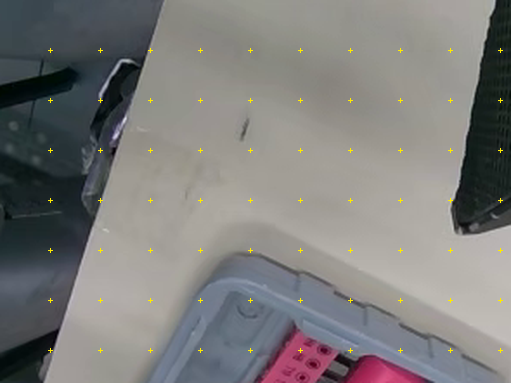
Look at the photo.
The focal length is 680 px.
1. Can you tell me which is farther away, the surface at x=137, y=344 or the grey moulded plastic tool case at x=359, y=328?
The surface at x=137, y=344 is the more distant one.
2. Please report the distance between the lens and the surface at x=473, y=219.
Roughly 0.094 m from the viewpoint.
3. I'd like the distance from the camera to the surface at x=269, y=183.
About 0.212 m from the camera.
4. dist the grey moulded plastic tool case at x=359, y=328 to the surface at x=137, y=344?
0.093 m or so.
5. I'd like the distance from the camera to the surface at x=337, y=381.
The surface at x=337, y=381 sits about 0.233 m away.
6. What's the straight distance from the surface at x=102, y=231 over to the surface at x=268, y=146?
Straight line: 0.067 m.
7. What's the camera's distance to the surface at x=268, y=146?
The camera is 0.206 m from the surface at x=268, y=146.
